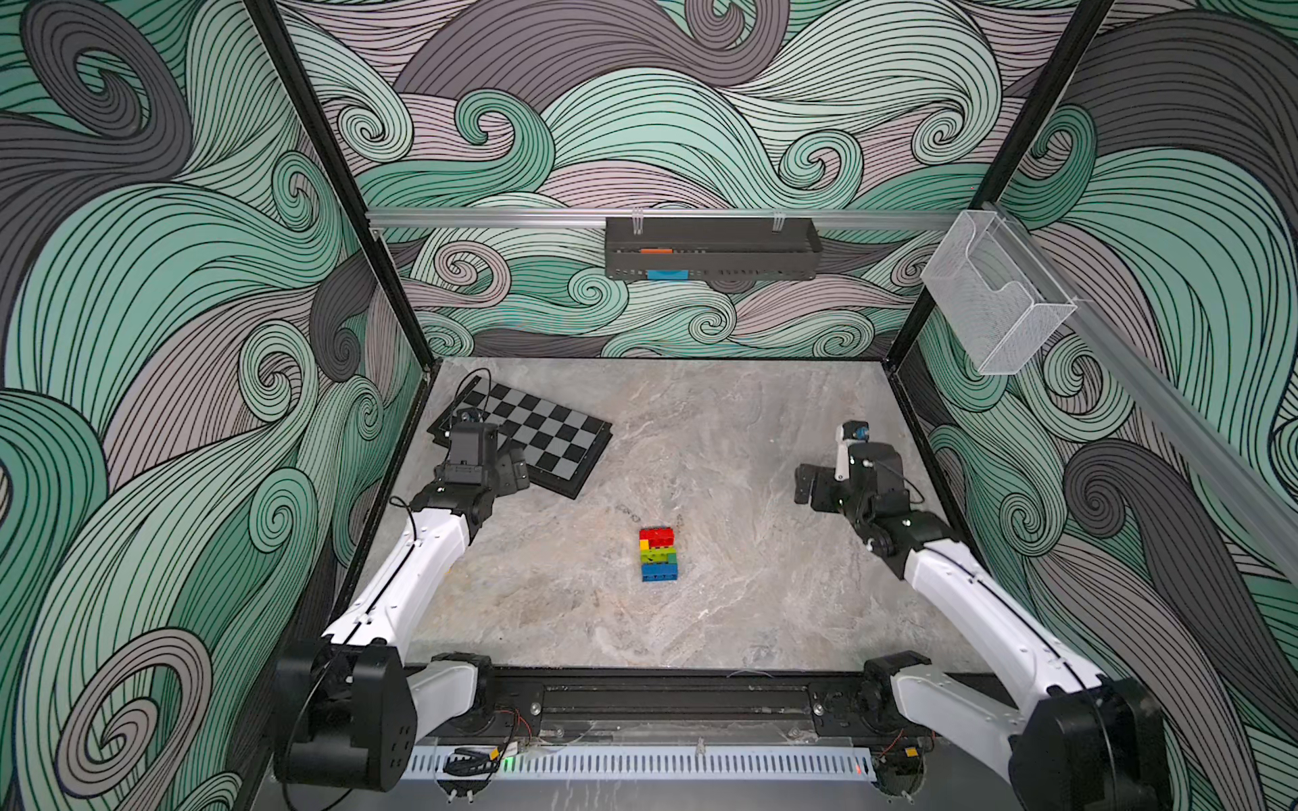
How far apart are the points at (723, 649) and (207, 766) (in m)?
0.724
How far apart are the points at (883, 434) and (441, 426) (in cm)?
96.7
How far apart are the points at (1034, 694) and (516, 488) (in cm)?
65.7
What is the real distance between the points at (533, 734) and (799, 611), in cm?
46.8
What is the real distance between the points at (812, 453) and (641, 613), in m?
0.494
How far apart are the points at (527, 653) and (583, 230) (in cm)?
79.6
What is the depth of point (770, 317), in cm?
119.6
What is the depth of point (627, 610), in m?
0.850
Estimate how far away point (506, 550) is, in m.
0.922
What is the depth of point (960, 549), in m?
0.552
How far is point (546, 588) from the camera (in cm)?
87.1
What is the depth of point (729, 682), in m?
0.784
